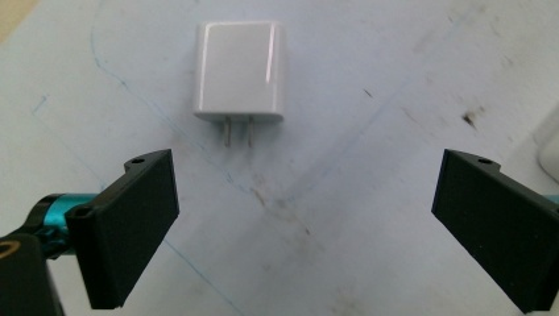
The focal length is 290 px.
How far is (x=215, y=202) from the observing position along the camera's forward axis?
0.164 metres

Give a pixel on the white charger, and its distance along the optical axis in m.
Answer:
(240, 70), 0.141 m

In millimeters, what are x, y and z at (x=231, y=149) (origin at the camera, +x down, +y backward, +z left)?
(-5, -166, 27)

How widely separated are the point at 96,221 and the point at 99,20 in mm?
171

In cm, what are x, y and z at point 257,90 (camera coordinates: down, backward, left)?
(-3.3, -14.0, 1.0)

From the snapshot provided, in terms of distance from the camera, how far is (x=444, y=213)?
0.320ft

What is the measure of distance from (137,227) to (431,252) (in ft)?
0.488

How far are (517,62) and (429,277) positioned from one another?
13.1cm

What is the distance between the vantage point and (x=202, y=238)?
0.532 feet

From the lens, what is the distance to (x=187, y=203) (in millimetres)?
165

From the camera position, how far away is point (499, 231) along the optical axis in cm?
7.5

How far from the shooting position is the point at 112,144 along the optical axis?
6.70 inches

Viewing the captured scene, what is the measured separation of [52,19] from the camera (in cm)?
18.1

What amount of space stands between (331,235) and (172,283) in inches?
3.71

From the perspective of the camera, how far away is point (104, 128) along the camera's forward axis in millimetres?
171
